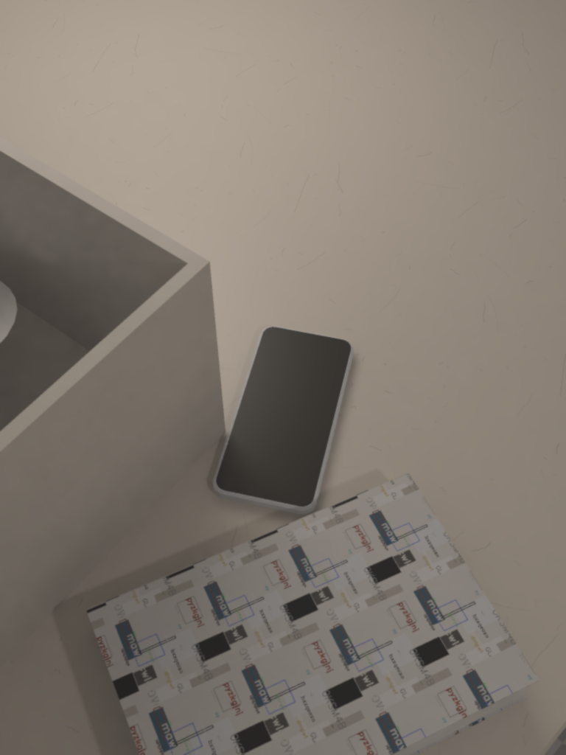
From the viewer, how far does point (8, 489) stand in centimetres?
47.2

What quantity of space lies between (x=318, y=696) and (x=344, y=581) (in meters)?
0.068

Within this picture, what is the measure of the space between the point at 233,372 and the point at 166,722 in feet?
0.840

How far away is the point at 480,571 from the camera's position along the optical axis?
59.7 centimetres

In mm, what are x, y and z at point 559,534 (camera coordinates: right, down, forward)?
(175, 99, 612)

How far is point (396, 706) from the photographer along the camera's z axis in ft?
1.699

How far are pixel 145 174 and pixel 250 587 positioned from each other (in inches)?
15.51

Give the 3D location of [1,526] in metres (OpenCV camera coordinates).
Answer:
(-0.141, 0.074, 0.484)

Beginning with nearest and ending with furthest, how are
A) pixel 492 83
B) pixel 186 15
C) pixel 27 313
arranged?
pixel 27 313 → pixel 492 83 → pixel 186 15

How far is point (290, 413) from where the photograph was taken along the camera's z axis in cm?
65.6

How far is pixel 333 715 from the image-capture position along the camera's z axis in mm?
515

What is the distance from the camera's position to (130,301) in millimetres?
596

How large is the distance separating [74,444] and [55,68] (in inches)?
20.16

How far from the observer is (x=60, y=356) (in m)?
0.691

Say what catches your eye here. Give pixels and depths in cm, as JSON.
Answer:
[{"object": "phone", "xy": [284, 420], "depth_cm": 65.3}]

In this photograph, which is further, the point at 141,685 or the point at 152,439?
the point at 152,439

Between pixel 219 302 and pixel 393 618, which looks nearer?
pixel 393 618

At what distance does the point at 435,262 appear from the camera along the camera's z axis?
2.454ft
